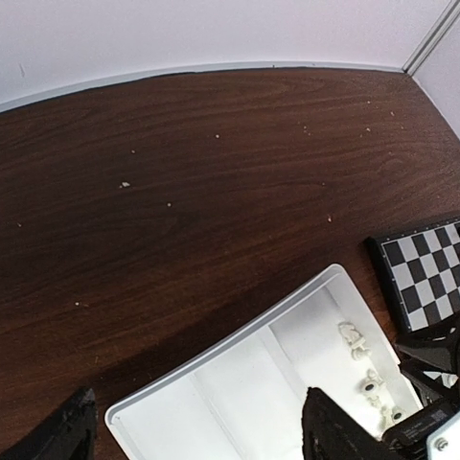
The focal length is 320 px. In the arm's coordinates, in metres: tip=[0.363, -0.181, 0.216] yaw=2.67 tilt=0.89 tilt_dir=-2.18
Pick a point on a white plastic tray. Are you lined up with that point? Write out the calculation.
White plastic tray: pixel (230, 404)
Where the gripper would land if lowered vertically: (162, 391)
Gap right in the image ≈ 0.064 m
Gap up in the image ≈ -0.013 m
Image right, in the arm's axes = (cos(yaw), sin(yaw)) = (cos(2.67), sin(2.67)) = (-0.891, 0.454)
Image up, in the arm's axes = (-sin(yaw), cos(yaw)) = (-0.454, -0.891)
Move = gap right × image right + gap up × image up = 0.064 × (-0.891, 0.454) + (-0.013) × (-0.454, -0.891) = (-0.051, 0.041) m
Goal = tip + move = (0.363, -0.181) + (-0.051, 0.041) = (0.312, -0.140) m
Length of the move = √((-0.051)² + 0.041²) = 0.065 m
Lined up (within 0.02 m)? 0.065 ≥ 0.02, so no
